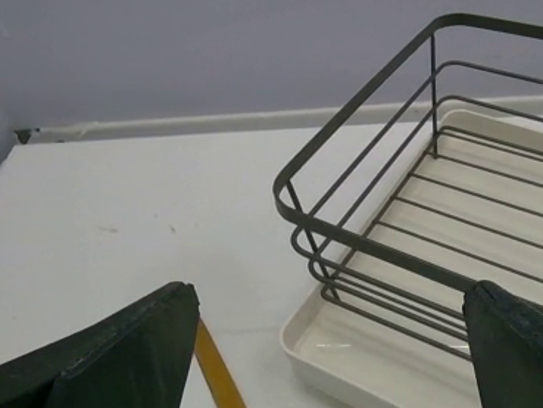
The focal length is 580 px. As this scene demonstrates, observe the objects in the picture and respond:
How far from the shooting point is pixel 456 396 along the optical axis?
32.7 centimetres

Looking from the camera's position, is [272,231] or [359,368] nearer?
[359,368]

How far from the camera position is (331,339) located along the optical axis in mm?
369

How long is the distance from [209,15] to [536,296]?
0.389 meters

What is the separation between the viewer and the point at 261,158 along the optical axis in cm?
55.6

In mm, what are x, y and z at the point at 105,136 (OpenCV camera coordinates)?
(-170, -70, 631)

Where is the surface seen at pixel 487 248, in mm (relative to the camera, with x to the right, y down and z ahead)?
(156, 32, 398)

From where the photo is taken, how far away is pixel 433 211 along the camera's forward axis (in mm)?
426

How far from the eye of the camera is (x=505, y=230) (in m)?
0.408

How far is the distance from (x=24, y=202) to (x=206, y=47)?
22.2 centimetres

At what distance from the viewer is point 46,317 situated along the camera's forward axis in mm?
443

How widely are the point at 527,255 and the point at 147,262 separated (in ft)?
0.953

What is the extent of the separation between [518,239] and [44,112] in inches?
19.67

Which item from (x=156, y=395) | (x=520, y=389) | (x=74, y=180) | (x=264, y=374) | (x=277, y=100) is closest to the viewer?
(x=520, y=389)

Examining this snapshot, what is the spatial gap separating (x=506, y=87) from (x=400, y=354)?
369mm

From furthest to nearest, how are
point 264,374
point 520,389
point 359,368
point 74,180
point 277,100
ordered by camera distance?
1. point 277,100
2. point 74,180
3. point 264,374
4. point 359,368
5. point 520,389

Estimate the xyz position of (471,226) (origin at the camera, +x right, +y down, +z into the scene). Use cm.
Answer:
(14.9, 1.6, 41.4)

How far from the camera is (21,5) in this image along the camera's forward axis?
56.8 cm

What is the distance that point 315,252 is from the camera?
34.8 centimetres

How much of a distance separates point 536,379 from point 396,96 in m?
0.546

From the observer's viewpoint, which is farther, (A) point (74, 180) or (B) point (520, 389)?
(A) point (74, 180)

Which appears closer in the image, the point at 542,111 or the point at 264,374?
the point at 264,374

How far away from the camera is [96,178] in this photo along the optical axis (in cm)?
56.0
